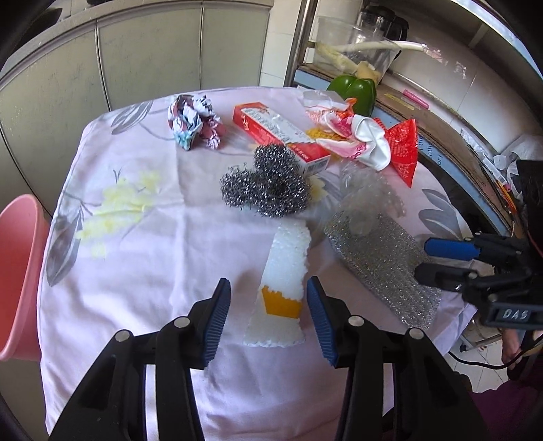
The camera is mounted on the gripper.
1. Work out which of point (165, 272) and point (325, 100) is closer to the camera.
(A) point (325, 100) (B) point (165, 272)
B
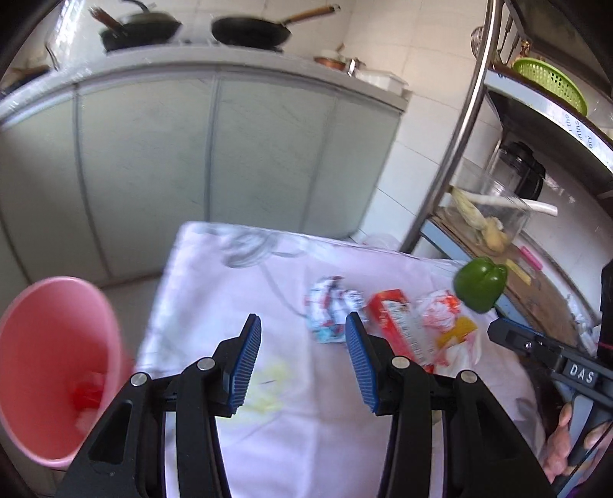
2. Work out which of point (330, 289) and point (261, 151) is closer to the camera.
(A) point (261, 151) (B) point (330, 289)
B
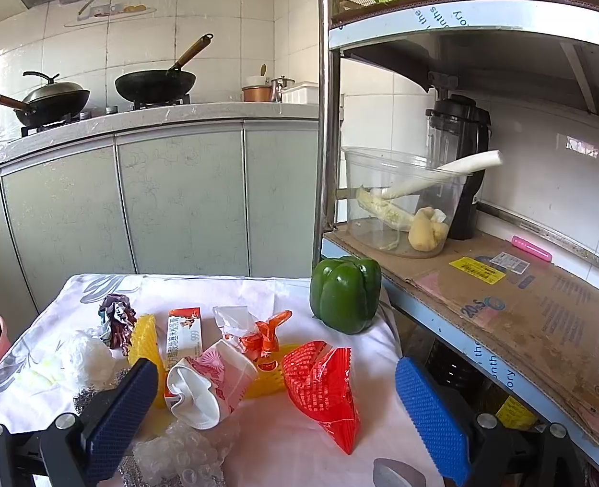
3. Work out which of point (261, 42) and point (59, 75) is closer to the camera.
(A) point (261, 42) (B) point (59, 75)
B
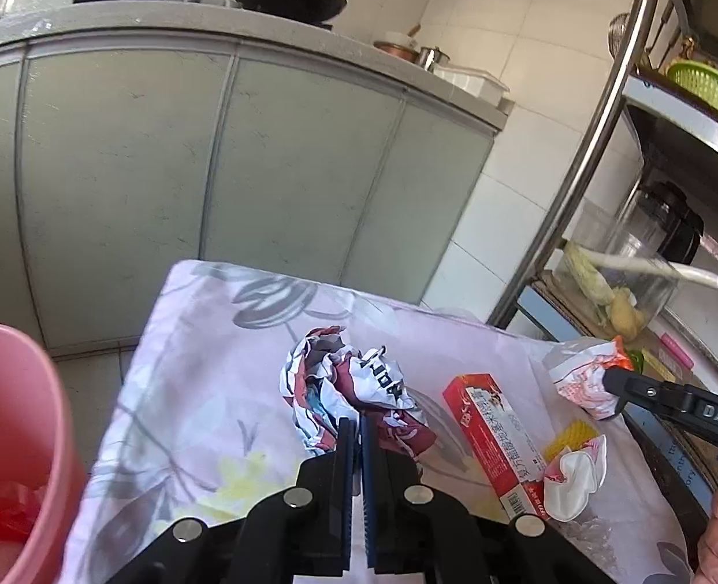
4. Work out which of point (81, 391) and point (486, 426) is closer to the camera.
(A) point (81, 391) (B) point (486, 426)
B
